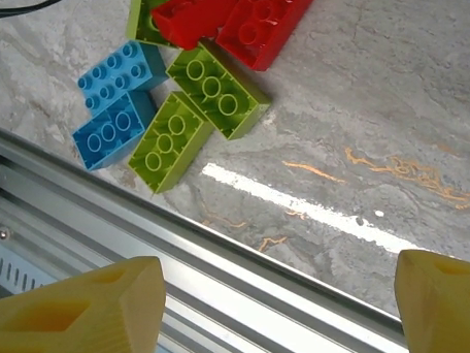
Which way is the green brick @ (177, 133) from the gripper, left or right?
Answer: left
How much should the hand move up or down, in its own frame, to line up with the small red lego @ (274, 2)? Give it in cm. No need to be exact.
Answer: up by 3 cm
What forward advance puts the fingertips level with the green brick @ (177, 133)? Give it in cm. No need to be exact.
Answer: 16 cm
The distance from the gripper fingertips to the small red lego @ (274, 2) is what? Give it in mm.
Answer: 173 mm
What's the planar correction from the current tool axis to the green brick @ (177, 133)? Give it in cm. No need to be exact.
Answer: left by 6 cm, down by 5 cm
